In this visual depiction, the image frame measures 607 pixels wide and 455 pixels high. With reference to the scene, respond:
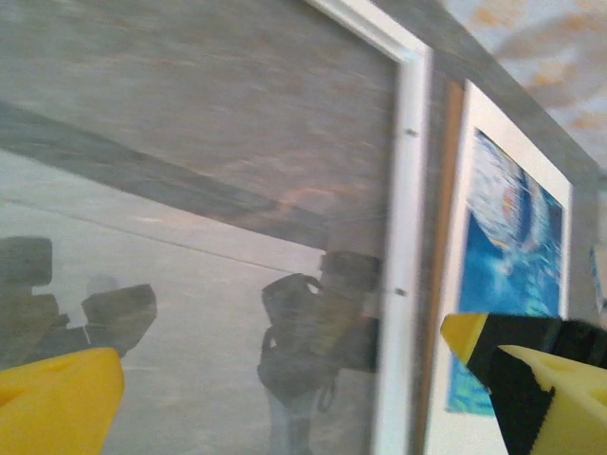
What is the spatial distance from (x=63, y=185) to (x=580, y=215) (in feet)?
2.367

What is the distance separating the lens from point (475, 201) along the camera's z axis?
0.412 metres

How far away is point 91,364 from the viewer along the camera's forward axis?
0.274 feet

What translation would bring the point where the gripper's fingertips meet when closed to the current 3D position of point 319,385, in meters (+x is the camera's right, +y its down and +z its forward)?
(0.014, 0.079, 0.177)

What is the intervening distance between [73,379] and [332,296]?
0.220 meters

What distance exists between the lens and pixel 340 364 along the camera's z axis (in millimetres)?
283

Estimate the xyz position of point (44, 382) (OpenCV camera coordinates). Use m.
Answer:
(-0.050, 0.031, 0.073)

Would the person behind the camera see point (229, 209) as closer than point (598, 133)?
Yes

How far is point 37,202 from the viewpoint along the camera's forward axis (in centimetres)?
17.9

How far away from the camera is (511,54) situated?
1.514ft

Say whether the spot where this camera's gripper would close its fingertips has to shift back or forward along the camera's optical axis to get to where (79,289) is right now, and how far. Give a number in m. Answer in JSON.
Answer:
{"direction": "forward", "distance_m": 0.093}

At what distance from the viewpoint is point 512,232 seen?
1.503 ft

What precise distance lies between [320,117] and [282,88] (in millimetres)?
38

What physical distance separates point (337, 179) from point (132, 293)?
170mm

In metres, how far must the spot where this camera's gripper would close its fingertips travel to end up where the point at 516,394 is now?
0.048

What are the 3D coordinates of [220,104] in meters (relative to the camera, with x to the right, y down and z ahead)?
(-0.051, -0.080, 0.241)

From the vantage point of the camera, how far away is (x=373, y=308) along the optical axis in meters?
0.308

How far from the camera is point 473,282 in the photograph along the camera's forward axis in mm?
398

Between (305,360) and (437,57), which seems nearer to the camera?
(305,360)

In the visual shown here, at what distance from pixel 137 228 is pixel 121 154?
41 millimetres

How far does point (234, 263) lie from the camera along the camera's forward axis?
0.782 feet

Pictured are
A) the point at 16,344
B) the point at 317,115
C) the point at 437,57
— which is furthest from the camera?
the point at 437,57

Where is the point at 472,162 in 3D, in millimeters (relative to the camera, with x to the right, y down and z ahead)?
(195, -74, 415)

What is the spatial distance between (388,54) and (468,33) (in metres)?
0.181

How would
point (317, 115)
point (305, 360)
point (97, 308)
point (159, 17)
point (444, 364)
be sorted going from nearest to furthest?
point (97, 308)
point (159, 17)
point (305, 360)
point (317, 115)
point (444, 364)

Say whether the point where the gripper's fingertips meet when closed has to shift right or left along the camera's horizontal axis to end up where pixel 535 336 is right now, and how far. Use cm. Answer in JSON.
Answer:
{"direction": "right", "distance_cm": 12.8}

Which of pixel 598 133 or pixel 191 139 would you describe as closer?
pixel 191 139
